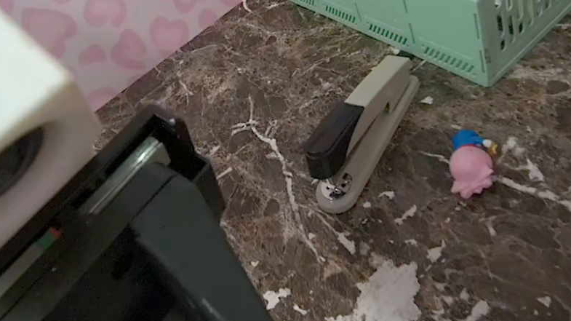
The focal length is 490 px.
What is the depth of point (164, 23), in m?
0.746
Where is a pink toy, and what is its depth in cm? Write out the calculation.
Location: (470, 164)
Edges: (469, 130), (473, 195)
Span in the image = √((473 − 469)² + (195 − 130)²) = 65 px
Real span ≈ 4.8 cm
Depth = focal length × real span ÷ span in the image = 490 × 4.8 ÷ 65 = 36.2 cm
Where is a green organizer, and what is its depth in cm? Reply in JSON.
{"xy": [421, 12], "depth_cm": 44.5}
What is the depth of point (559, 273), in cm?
30.8
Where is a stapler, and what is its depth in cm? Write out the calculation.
Location: (348, 140)
Edges: (317, 197), (394, 56)
Span in the image = √((394 − 317)² + (197 − 56)²) = 161 px
Real span ≈ 14.0 cm
Depth = focal length × real span ÷ span in the image = 490 × 14.0 ÷ 161 = 42.6 cm
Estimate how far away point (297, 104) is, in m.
0.522
